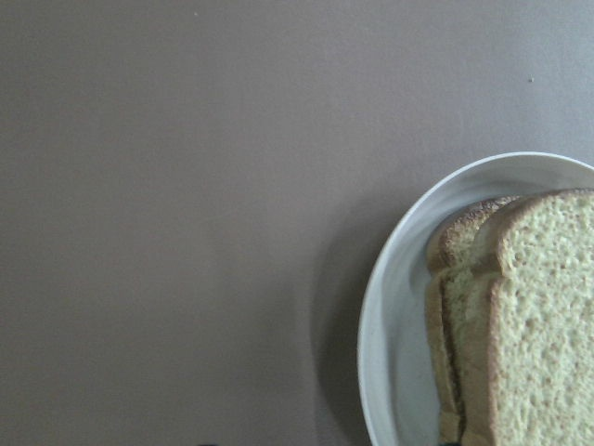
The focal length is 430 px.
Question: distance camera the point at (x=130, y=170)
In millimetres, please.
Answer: The depth of the point at (x=130, y=170) is 204mm.

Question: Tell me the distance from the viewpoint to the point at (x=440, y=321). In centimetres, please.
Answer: From the viewpoint of this photo, the point at (x=440, y=321) is 20.8cm away.

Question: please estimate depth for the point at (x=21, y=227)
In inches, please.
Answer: The camera sees the point at (x=21, y=227) at a depth of 7.5in.

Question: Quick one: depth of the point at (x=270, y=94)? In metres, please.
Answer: From where the picture was taken, the point at (x=270, y=94) is about 0.224m away.

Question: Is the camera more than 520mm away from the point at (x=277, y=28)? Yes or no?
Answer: no

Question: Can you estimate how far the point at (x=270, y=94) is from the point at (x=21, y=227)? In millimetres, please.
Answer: In the real scene, the point at (x=21, y=227) and the point at (x=270, y=94) are separated by 132mm, point to point.

